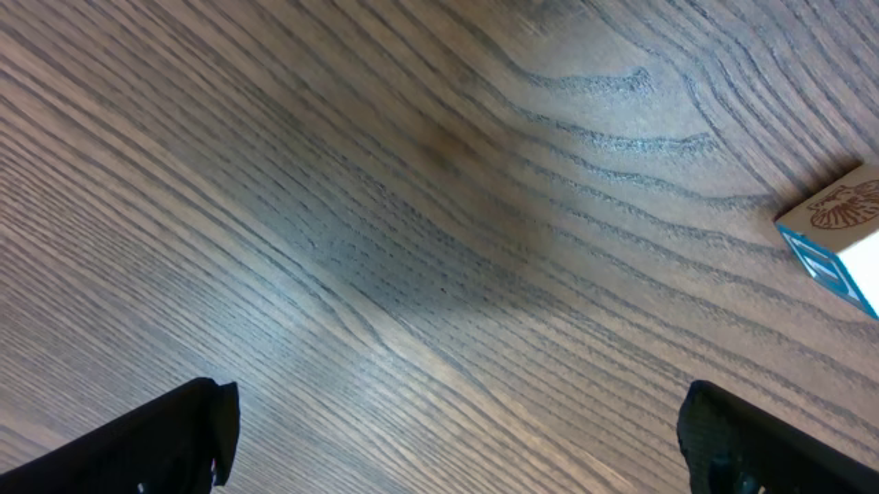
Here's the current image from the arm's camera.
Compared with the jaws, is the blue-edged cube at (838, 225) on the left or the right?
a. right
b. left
a. right

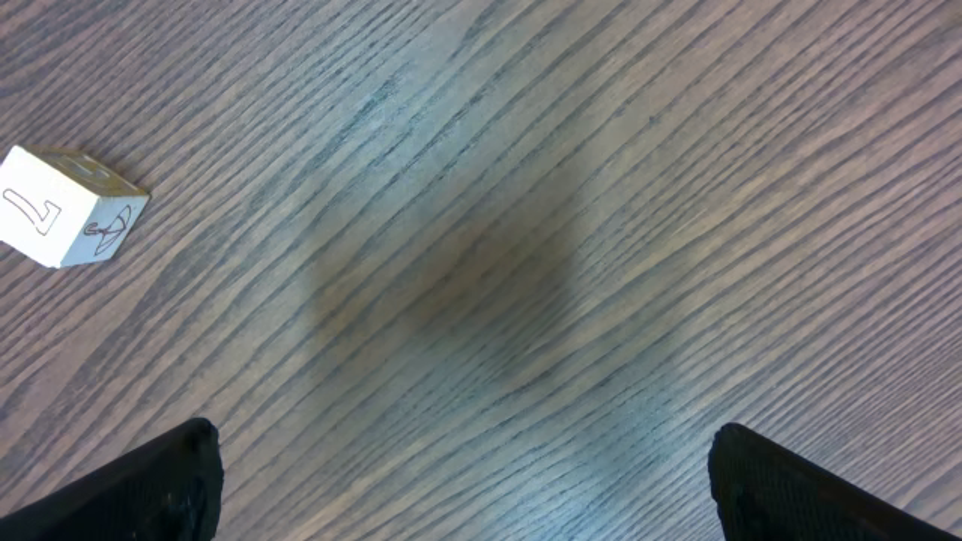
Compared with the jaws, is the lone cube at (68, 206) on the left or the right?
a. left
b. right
a. left

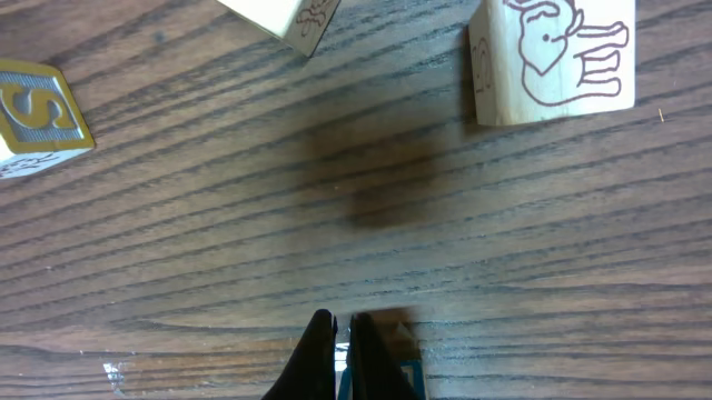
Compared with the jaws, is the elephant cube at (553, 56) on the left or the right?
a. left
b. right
b. right

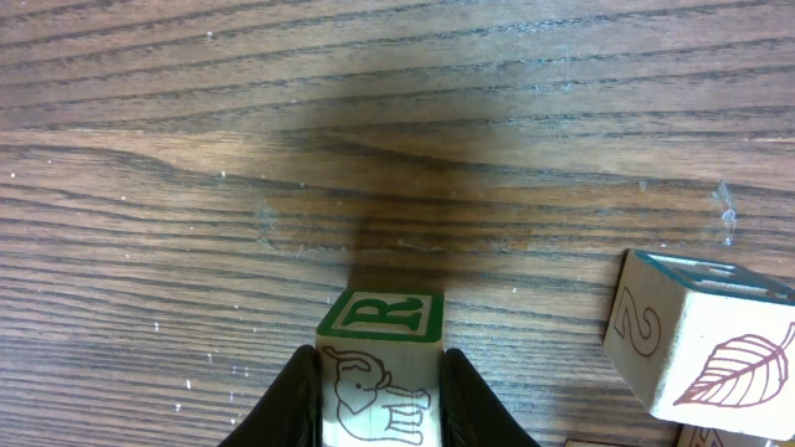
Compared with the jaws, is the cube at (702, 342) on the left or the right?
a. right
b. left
a. right

